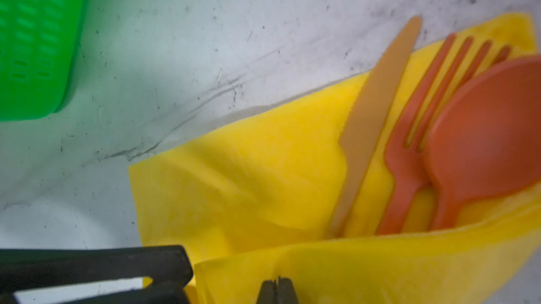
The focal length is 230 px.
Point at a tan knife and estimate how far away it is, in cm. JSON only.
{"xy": [366, 118], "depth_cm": 9.5}
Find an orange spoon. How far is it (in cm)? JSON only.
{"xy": [513, 123], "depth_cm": 7.0}
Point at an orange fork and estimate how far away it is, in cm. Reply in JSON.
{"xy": [403, 160], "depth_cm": 8.9}
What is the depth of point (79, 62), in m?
0.169
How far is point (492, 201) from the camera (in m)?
0.079
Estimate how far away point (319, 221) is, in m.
0.104
